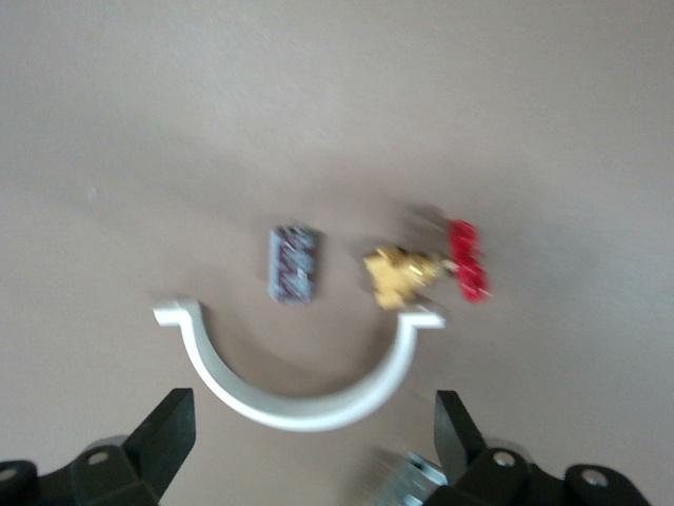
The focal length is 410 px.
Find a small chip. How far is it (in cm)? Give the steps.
Position in the image: (295, 264)
Edges: (292, 303), (294, 226)
Size in the image = sqrt((294 - 292)^2 + (303 - 226)^2) = 77 px
Actual size ≈ 5.1 cm
Depth = focal length * actual size / size in the image = 410 * 5.1 / 77 = 27.2 cm
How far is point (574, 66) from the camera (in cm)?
24.4
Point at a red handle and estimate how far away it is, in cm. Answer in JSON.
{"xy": [468, 260], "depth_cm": 24.1}
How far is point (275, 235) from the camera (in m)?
0.26
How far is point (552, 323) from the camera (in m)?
0.28
